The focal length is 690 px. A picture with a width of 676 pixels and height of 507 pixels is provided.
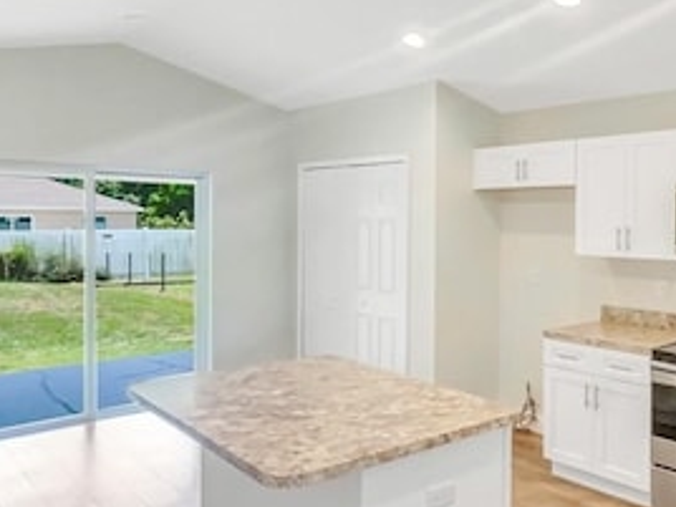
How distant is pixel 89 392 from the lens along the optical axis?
6.11m

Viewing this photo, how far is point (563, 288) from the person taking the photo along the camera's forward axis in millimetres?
4731

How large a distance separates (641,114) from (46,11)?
11.9ft

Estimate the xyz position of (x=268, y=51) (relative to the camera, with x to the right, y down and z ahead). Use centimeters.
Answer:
(-44, -148, 525)

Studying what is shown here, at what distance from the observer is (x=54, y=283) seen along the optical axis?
6101 mm

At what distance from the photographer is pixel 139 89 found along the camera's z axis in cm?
608

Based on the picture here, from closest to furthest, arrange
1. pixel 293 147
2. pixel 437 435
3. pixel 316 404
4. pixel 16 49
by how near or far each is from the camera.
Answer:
pixel 437 435
pixel 316 404
pixel 16 49
pixel 293 147

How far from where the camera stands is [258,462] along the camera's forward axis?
2061 millimetres

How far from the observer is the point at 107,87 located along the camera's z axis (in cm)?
596

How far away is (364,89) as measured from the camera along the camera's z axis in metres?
5.52

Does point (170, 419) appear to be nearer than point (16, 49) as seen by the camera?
Yes

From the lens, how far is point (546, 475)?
13.8 feet

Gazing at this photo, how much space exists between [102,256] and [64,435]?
1383mm

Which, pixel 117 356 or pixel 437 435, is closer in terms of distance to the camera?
pixel 437 435

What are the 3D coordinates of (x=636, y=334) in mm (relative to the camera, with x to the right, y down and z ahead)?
(1832, 497, 3969)

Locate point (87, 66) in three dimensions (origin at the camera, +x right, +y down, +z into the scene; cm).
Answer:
(-182, -145, 588)

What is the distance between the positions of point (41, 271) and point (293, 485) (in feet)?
15.2

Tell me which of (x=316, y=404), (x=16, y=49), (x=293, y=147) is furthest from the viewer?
(x=293, y=147)

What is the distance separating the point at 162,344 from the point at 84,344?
0.73m

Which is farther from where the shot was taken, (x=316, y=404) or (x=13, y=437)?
(x=13, y=437)

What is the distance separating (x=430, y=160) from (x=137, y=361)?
3270 millimetres

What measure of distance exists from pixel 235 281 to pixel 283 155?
4.03 ft

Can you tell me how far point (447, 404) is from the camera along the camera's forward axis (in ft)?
8.28
